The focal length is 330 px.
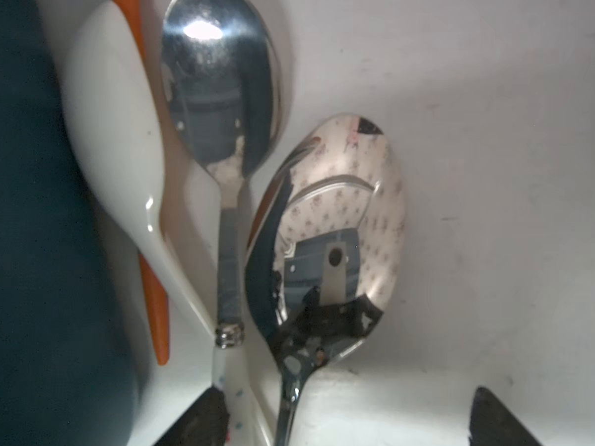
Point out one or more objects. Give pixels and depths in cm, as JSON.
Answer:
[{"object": "smaller steel spoon", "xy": [221, 91], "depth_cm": 9.2}, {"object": "large polished steel spoon", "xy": [335, 210], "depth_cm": 9.0}]

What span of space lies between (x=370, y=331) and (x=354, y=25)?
0.270 feet

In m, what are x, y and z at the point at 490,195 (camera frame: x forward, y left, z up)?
(0.092, -0.057, 0.007)

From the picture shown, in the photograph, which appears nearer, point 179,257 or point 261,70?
point 261,70

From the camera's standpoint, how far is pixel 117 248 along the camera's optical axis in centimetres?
11.9

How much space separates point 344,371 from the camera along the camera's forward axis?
11.1 cm

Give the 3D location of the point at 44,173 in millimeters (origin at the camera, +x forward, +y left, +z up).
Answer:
(95, 65, 12)

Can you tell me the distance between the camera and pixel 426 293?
0.330 ft

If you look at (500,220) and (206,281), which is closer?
(500,220)

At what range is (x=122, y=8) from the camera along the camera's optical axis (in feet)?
0.325

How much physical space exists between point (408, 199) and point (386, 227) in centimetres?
1.3

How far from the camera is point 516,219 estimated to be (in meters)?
0.091

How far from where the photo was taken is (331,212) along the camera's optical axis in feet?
0.296

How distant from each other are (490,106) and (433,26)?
2.6 cm

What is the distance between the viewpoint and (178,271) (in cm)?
10.5

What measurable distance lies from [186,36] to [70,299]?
72 mm

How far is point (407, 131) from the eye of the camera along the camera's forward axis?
0.094m
